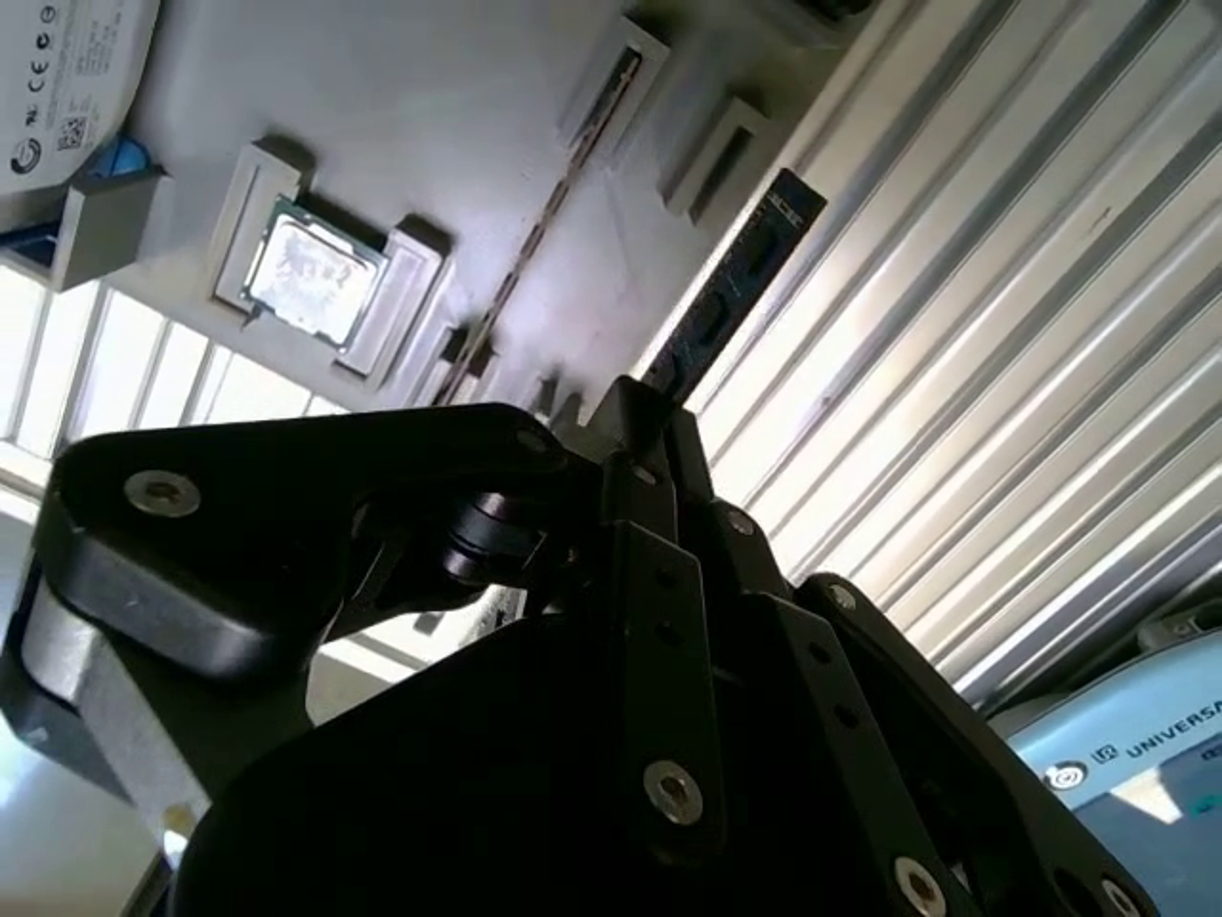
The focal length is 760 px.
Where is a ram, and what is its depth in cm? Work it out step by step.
Location: (736, 277)
Edge pixels: (662, 392), (805, 184)
Size in the image = √((805 - 662)² + (392 - 184)²) = 252 px
Physical size ≈ 4.8 cm
Distance = focal length × physical size / size in the image = 760 × 4.8 / 252 = 14.5 cm
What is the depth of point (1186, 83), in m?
0.218
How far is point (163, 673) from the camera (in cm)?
6.8
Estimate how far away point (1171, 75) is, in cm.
21.7
